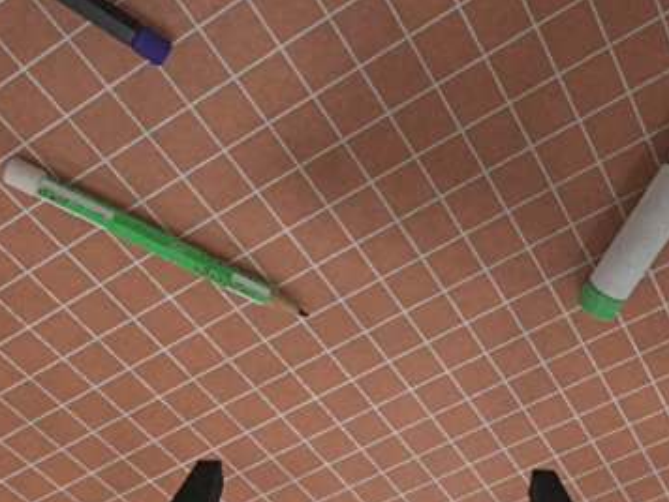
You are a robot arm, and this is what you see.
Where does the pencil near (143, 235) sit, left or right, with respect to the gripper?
left
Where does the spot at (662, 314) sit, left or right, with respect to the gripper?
right
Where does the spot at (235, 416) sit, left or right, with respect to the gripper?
left
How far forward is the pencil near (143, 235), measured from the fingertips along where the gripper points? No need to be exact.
roughly 9 cm
